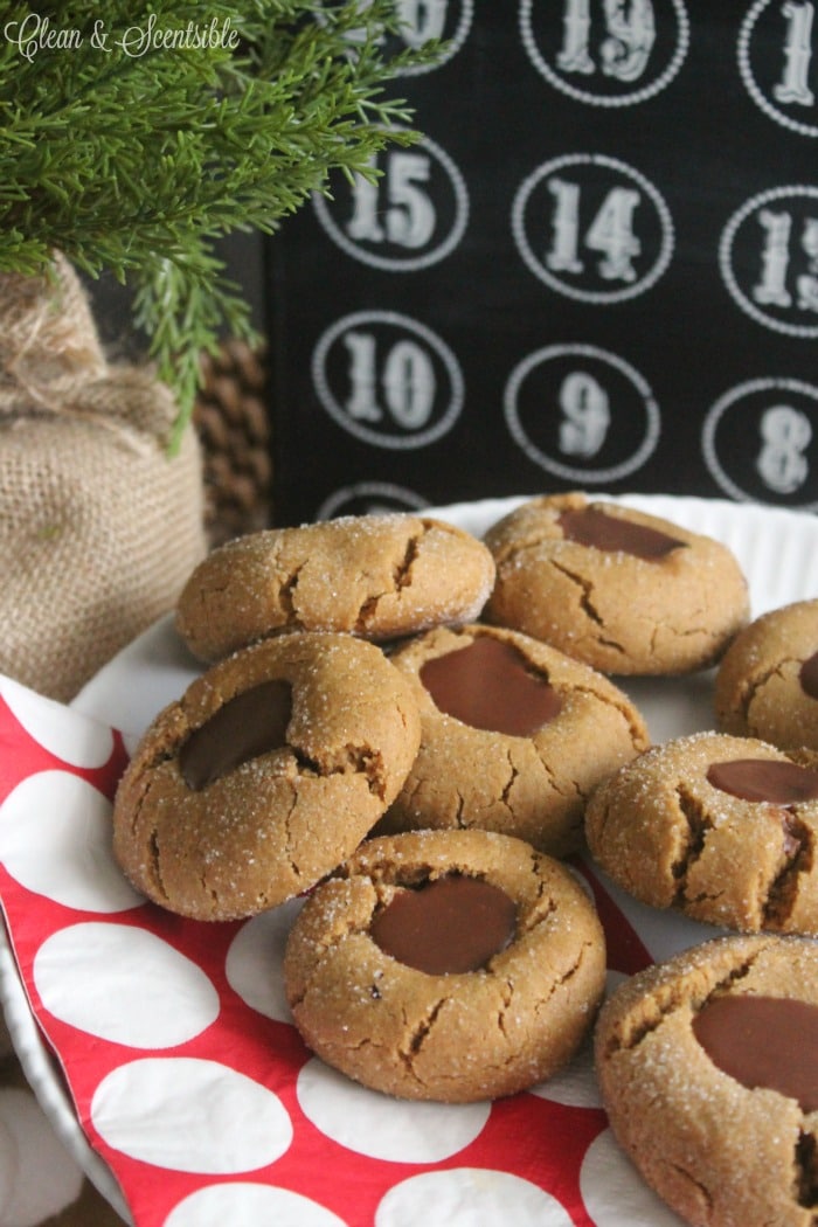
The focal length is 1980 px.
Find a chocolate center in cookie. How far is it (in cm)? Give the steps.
Position in the image: (446, 926)
Opposite edges: (372, 935), (515, 915)
Size in pixels = √((515 - 372)² + (935 - 915)²) = 144 px
Actual size ≈ 2.5 cm
Distance from the camera = focal length × actual size / size in pixels = 1980 × 2.5 / 144 = 34.4 cm
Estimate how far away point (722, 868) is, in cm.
33.9
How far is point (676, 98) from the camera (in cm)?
44.8
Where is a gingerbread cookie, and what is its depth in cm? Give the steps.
Position in the image: (446, 965)
Opposite edges: (285, 976), (603, 956)
Size in pixels = √((603 - 285)² + (976 - 956)²) = 319 px
Actual size ≈ 5.4 cm
Distance from the camera = focal length × actual size / size in pixels = 1980 × 5.4 / 319 = 33.5 cm
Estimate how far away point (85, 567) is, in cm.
43.2
